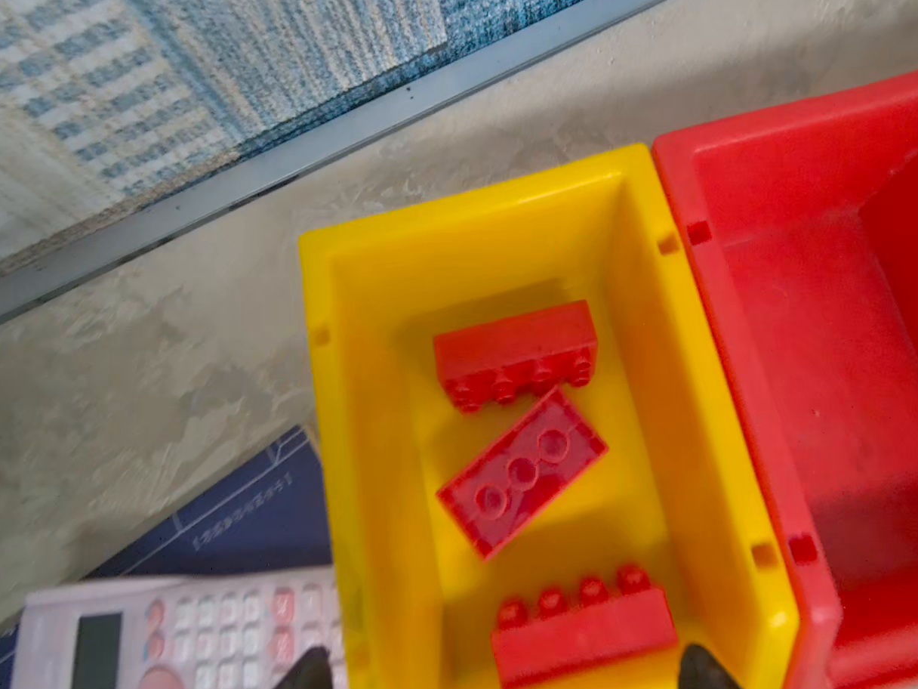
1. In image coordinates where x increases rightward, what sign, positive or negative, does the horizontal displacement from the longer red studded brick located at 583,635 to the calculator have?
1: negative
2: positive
1
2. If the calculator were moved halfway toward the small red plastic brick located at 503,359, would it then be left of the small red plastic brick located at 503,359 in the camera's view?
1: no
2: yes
2
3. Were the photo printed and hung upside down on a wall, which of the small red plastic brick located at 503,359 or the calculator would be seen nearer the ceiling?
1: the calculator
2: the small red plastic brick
1
